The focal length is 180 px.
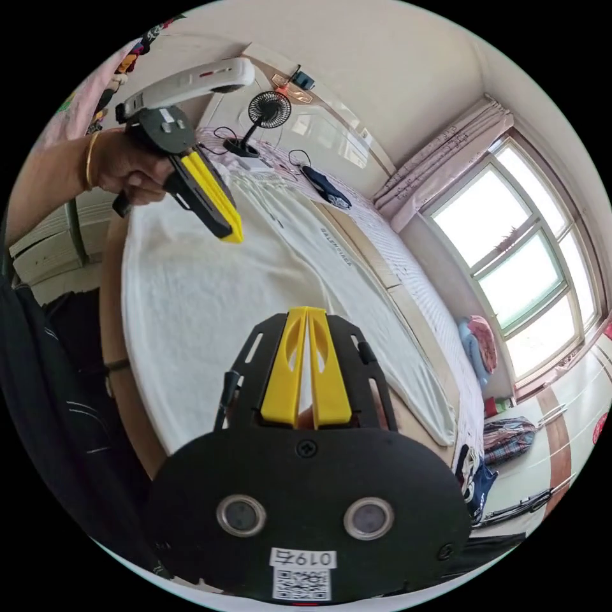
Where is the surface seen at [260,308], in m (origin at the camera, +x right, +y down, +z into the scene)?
(-0.077, -0.002, 0.278)

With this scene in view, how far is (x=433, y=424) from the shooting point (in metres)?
0.395

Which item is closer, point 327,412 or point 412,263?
point 327,412

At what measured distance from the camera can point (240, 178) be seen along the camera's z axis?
41.1 centimetres

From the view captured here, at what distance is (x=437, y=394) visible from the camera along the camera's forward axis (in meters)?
0.516

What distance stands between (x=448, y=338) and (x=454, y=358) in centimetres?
19.1

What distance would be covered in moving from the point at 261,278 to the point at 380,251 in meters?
1.002

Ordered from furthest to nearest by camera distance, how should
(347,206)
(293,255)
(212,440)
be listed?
(347,206) → (293,255) → (212,440)

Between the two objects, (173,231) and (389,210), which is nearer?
(173,231)

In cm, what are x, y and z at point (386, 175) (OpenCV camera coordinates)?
(109.8, -188.5, 197.0)

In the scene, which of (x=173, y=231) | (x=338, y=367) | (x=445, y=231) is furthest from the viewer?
(x=445, y=231)

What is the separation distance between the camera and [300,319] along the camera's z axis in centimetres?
10.8

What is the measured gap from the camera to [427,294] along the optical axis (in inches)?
55.15

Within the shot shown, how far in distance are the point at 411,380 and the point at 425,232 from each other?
7.919 ft

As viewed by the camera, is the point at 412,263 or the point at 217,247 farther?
the point at 412,263

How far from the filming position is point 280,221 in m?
0.448

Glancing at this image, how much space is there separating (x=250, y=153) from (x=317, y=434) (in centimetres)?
102.5

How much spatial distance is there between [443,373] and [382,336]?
0.527m

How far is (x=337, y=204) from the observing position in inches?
42.34

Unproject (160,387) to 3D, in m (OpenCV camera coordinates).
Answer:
(-0.168, 0.088, 0.149)

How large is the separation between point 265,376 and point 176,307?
0.207 metres

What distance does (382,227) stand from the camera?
1.624m

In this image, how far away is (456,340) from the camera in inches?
55.14
